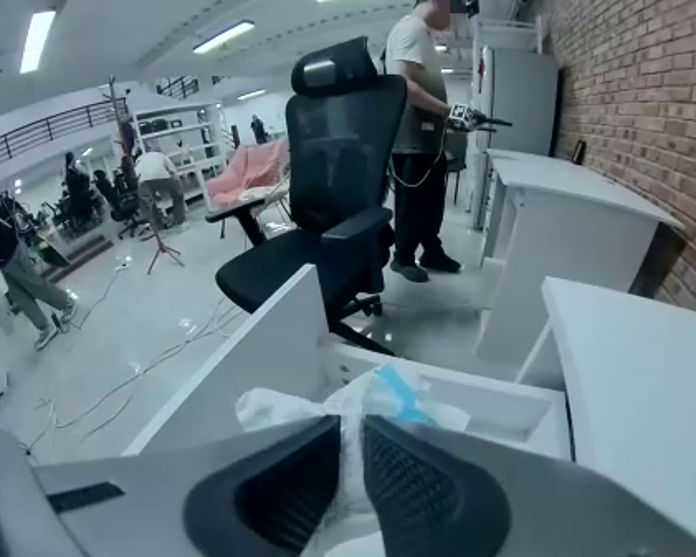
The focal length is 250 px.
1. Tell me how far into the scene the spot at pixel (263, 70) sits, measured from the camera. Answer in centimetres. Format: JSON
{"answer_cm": 395.6}
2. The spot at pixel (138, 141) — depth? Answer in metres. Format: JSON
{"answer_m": 3.066}
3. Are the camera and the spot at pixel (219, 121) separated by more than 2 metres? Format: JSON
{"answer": true}
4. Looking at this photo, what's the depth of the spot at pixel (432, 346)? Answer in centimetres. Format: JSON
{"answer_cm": 107.7}
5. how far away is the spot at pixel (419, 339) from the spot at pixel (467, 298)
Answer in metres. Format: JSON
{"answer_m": 0.445}
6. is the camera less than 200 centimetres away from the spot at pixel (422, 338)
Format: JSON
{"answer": true}
